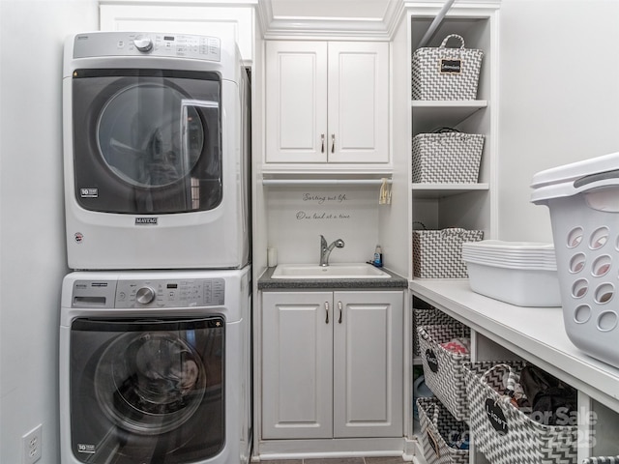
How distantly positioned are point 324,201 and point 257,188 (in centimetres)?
72

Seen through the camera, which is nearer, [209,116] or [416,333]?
[209,116]

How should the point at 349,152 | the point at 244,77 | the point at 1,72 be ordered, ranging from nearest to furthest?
the point at 1,72 → the point at 244,77 → the point at 349,152

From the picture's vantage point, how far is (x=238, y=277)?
136 centimetres

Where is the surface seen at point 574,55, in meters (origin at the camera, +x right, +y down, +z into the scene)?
(1.07, -0.71, 1.25)

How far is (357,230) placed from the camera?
2371 mm

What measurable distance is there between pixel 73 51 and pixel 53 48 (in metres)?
0.11

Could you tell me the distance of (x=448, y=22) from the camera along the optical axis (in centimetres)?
181

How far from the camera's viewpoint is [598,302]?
0.60 metres

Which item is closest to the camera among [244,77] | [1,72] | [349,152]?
[1,72]

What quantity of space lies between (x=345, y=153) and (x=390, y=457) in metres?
1.78

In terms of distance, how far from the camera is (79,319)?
1286mm

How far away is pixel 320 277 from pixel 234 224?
1.91ft

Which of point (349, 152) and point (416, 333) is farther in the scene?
point (349, 152)

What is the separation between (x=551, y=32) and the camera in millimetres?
1373

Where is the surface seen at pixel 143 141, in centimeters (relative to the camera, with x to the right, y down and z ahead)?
(-71, -39, 133)

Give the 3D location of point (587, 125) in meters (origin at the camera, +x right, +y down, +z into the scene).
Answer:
(1.07, -0.41, 1.20)

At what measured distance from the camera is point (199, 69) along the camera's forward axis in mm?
1338

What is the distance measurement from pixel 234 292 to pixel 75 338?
0.67 meters

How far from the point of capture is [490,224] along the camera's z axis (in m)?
1.73

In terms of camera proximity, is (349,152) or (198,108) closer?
(198,108)

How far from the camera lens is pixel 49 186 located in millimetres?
1320

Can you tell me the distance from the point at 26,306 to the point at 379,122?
2014mm
